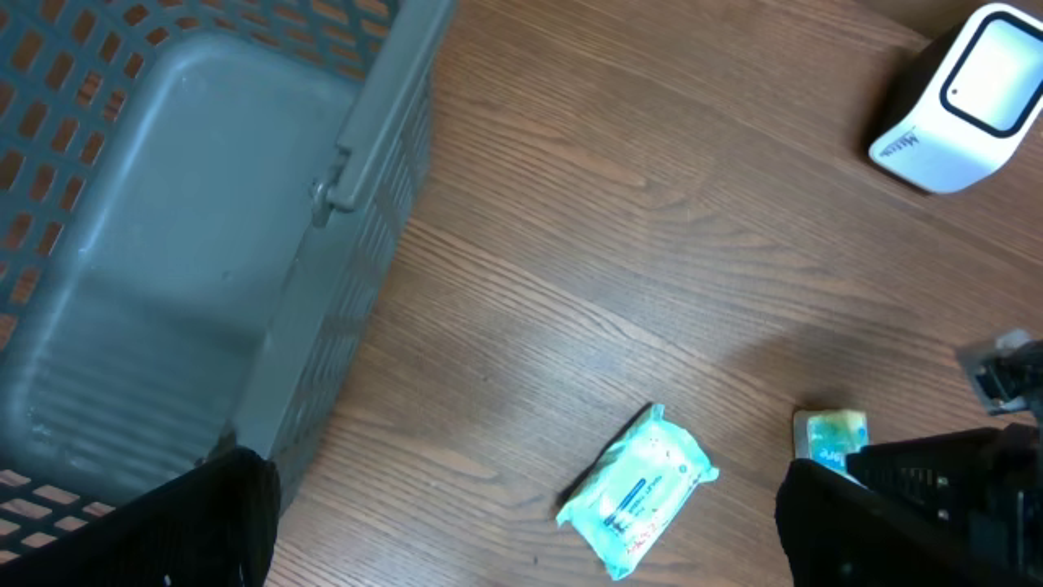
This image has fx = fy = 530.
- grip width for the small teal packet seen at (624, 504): 7.4 cm
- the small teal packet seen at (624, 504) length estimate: 11.6 cm
